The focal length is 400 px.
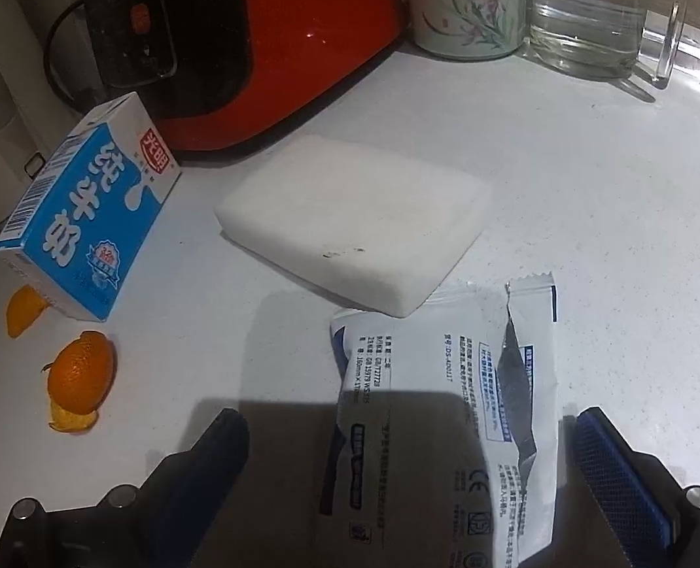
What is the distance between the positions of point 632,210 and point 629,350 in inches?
2.76

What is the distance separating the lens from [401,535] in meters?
0.09

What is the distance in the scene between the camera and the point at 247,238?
0.17 m

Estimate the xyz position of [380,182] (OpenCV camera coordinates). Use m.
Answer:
(0.011, -0.037, 0.146)

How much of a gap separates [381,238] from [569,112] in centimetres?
15.2

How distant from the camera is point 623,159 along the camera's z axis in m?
0.16

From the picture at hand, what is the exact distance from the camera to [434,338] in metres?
0.12

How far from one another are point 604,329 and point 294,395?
10.9 centimetres

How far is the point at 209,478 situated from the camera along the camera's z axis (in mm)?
86

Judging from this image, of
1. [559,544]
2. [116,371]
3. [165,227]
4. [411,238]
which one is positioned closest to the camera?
[559,544]

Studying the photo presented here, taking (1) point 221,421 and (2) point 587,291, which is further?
(2) point 587,291

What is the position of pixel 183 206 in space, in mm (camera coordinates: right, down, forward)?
(-93, -43, 209)

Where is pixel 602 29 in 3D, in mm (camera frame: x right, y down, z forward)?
(158, -173, 189)

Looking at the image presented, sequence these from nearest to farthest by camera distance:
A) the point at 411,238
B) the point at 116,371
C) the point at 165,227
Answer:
the point at 411,238, the point at 116,371, the point at 165,227

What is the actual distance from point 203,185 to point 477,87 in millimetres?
171

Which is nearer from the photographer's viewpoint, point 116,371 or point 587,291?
point 587,291

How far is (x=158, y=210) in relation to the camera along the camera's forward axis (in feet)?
0.69

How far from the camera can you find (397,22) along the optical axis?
242 mm

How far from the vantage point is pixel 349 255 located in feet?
0.42

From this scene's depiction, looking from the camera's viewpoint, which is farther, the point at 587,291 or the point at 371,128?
the point at 371,128

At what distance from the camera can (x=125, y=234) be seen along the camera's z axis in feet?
0.61

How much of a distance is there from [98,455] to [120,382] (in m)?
0.03

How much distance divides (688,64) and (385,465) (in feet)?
1.14
